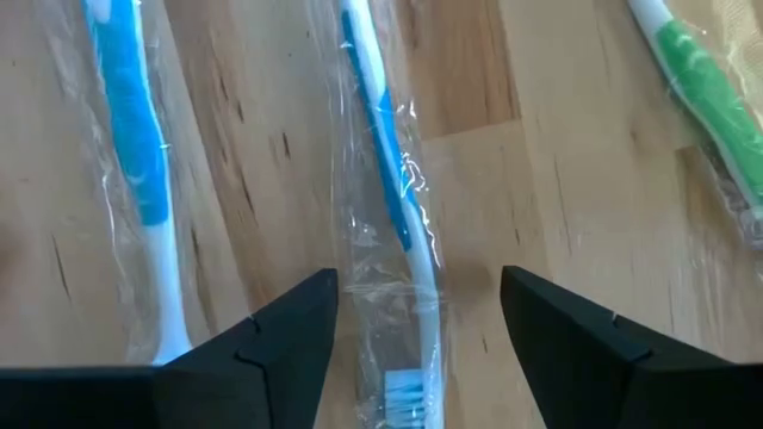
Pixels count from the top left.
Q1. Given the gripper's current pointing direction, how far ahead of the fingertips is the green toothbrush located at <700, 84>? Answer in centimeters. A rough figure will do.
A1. About 1 centimetre.

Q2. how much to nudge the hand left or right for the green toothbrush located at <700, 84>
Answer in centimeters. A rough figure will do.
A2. 7 centimetres right.

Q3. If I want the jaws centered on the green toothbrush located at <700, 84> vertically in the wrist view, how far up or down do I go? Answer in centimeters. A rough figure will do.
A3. 5 centimetres up.

